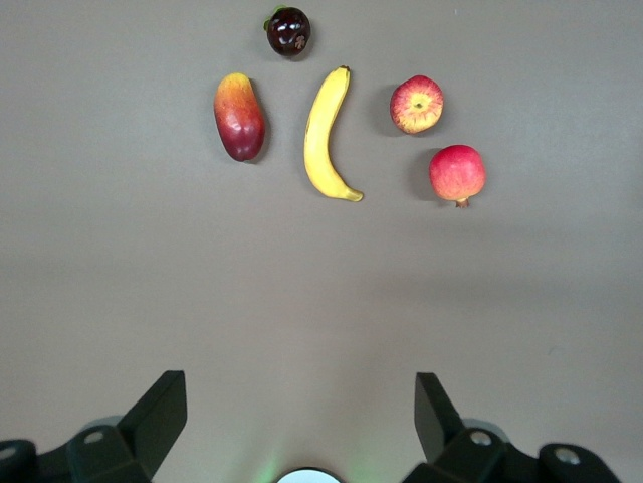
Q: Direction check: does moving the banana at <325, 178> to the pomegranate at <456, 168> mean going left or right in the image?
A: Right.
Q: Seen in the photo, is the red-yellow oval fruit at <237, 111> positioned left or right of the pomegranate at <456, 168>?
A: Left.
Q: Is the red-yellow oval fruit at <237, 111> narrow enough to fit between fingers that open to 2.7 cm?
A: No.
